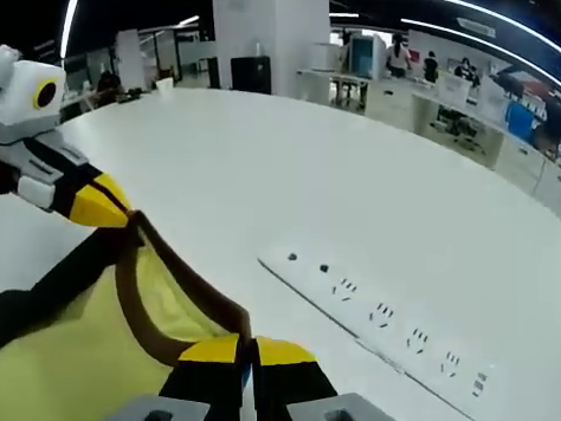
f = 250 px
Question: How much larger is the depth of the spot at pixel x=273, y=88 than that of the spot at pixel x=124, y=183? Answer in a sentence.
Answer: Depth difference is 2.094 m.

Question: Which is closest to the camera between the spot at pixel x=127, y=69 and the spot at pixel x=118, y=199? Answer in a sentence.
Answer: It looks like the spot at pixel x=118, y=199 is nearer.

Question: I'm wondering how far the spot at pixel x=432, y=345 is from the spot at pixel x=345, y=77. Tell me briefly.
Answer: approx 2.121 m

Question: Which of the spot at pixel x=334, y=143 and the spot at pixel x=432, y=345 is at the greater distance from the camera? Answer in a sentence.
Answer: The more distant is the spot at pixel x=334, y=143.

